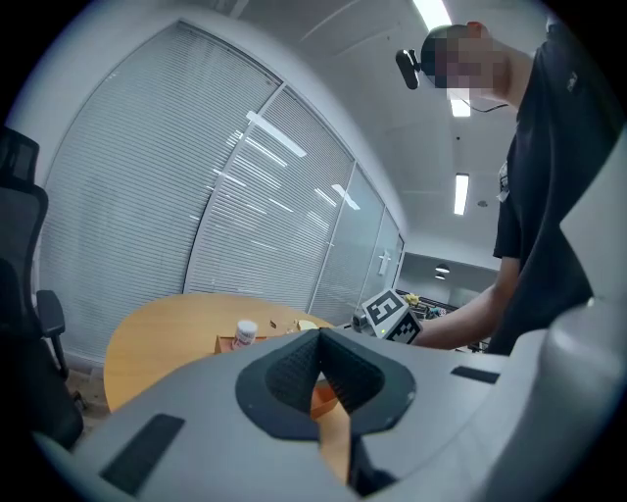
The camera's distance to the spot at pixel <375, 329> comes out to 0.19 m.
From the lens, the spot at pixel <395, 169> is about 2.43 m away.
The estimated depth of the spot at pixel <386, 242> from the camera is 2.58 m.
